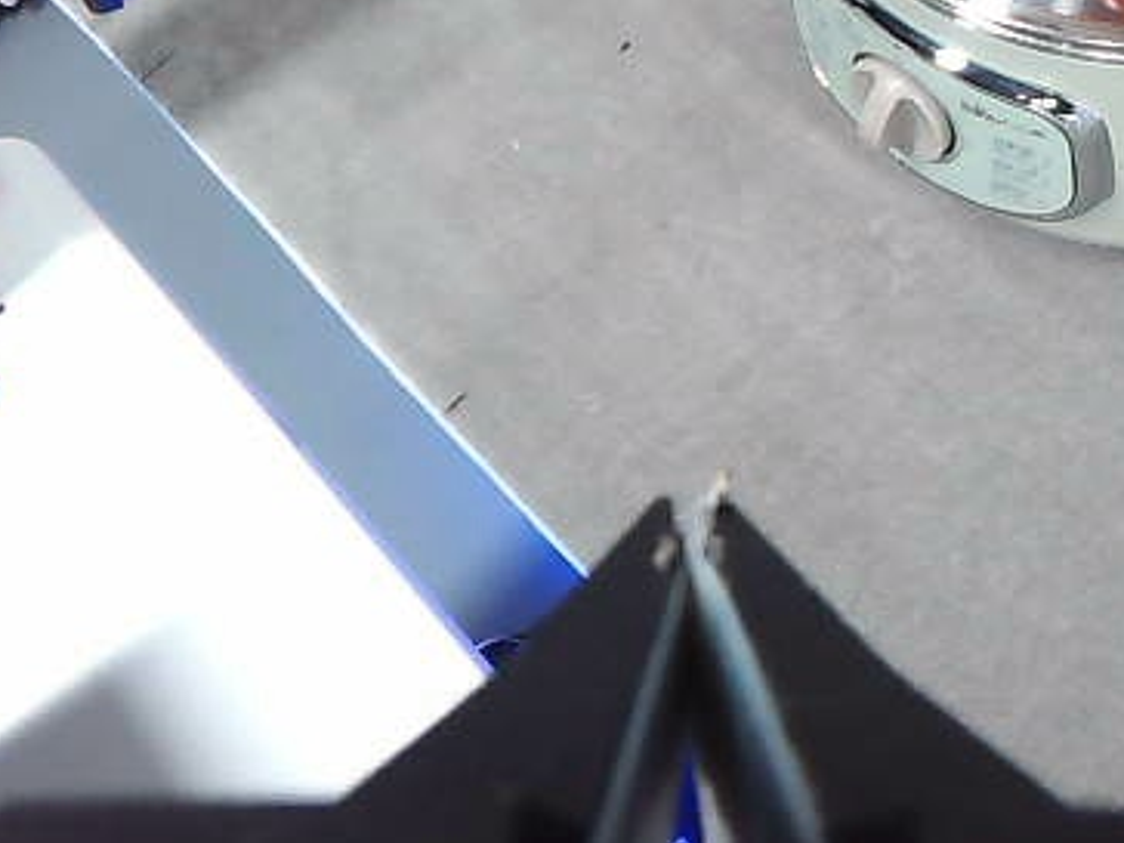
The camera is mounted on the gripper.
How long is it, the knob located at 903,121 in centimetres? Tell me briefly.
It's 3.8 centimetres long.
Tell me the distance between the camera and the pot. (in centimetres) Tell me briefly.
It's 36.9 centimetres away.
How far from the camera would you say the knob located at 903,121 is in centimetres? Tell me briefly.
It's roughly 41.7 centimetres from the lens.
